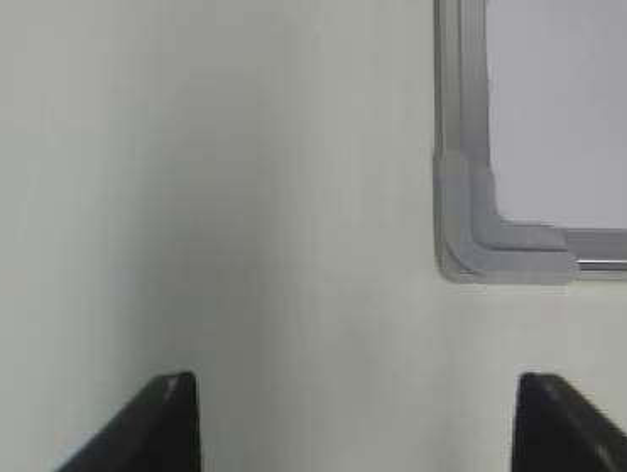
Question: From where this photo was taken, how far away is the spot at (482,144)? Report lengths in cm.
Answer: 31.9 centimeters

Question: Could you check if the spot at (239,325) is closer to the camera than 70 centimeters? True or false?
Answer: true

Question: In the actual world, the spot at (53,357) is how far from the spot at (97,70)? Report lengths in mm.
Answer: 116 millimeters

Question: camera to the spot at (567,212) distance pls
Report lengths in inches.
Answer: 12.3 inches

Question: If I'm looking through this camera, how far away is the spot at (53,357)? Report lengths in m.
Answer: 0.311 meters

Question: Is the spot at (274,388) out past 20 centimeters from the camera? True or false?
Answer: true

